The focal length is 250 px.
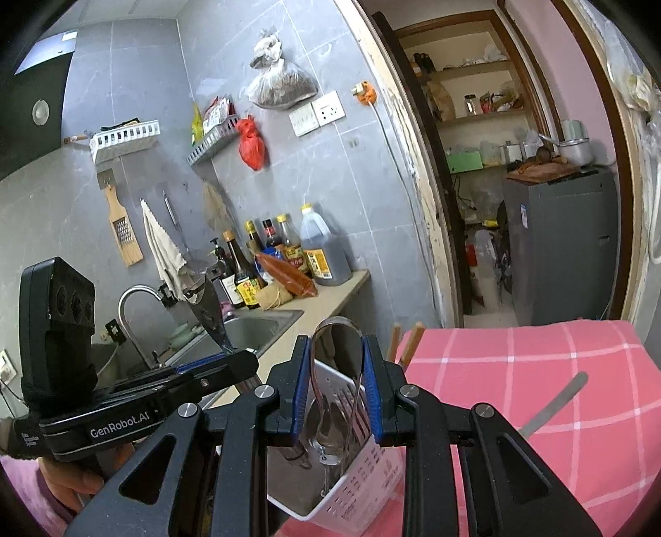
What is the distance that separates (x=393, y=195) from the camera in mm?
648

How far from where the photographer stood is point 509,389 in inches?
9.67

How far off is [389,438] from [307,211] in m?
0.711

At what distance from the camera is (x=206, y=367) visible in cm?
13.1

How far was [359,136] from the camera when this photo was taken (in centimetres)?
60.8

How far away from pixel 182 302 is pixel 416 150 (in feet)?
2.905

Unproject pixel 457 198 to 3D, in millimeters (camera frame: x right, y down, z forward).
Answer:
(951, -607, 1700)

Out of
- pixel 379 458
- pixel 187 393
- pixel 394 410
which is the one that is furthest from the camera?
pixel 379 458

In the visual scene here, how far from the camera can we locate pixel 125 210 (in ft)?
2.022

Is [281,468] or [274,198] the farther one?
[274,198]

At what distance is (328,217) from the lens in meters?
0.776

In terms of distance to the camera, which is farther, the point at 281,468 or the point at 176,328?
the point at 176,328

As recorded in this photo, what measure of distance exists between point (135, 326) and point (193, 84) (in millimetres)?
1026

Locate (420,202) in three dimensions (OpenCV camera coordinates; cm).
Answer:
(23.5, -20.4, 62.7)

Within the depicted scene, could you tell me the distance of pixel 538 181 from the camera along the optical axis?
0.683 meters

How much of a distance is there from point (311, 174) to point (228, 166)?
1.293ft

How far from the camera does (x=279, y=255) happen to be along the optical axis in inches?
33.51

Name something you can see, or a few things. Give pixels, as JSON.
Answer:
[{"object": "flat metal blade", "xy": [554, 403]}]
